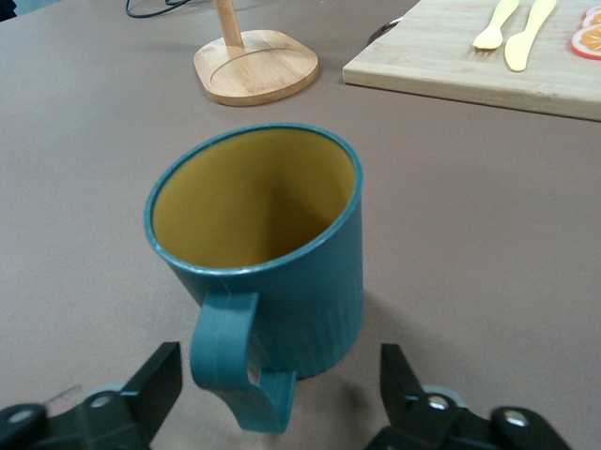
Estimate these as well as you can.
In the wrist camera image, the vertical offset of the teal cup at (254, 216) from the gripper's pointing line is 7 cm up.
To reach the teal cup, the hand has to go left.
From the end effector fingertips to the handle at (261, 405) it is 4 cm.
